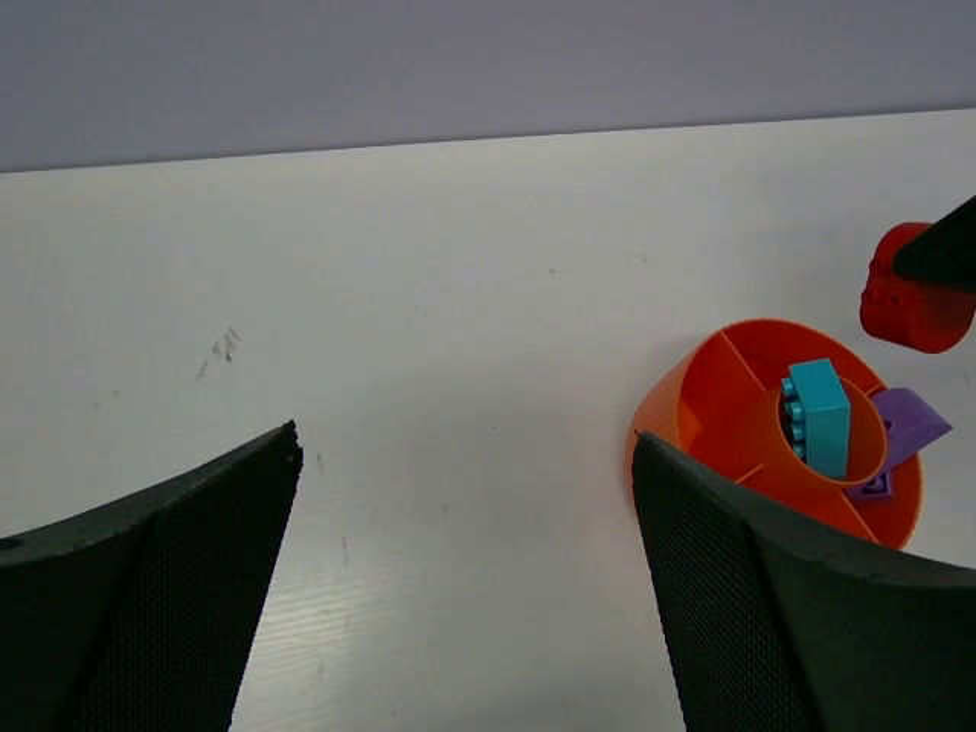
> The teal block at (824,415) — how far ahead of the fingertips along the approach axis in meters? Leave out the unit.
0.080
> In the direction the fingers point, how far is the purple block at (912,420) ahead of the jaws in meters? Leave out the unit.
0.101
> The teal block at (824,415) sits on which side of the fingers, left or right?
right
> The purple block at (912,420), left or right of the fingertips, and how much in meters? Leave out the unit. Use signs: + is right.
0.232
